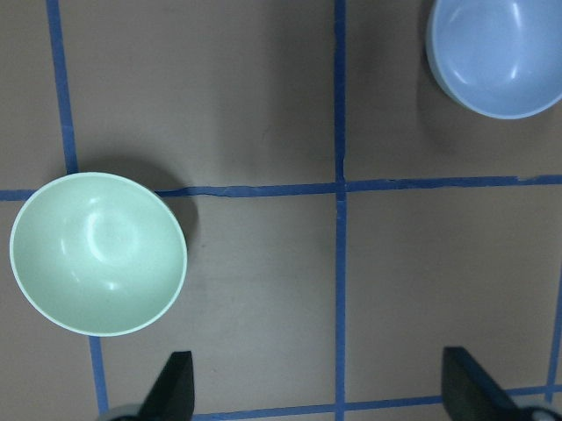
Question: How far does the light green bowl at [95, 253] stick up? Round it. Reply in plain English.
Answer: I'd say 5 centimeters.

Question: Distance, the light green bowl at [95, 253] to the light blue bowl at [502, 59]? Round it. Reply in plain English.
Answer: Just about 41 centimeters.

